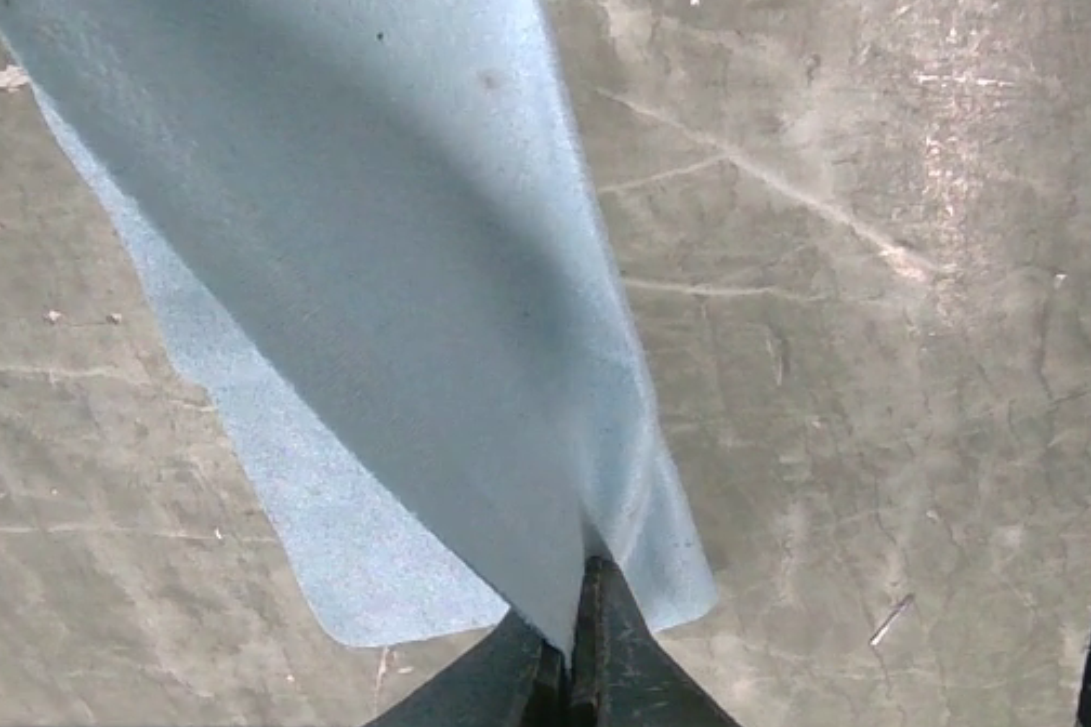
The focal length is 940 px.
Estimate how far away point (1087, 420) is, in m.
0.146
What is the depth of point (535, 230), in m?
0.130
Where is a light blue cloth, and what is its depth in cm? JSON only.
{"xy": [304, 87], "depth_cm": 12.2}
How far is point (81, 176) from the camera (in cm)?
12.6
